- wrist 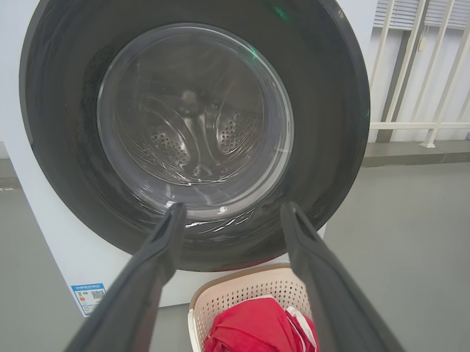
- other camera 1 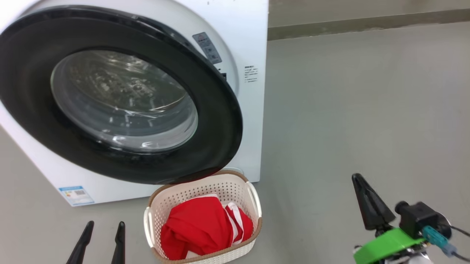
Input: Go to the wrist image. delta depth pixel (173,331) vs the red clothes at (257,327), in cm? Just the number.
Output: 7
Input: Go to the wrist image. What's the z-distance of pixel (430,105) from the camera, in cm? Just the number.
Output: 136
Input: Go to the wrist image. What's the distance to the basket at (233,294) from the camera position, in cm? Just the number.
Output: 53
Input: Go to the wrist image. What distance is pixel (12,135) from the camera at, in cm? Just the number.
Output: 35
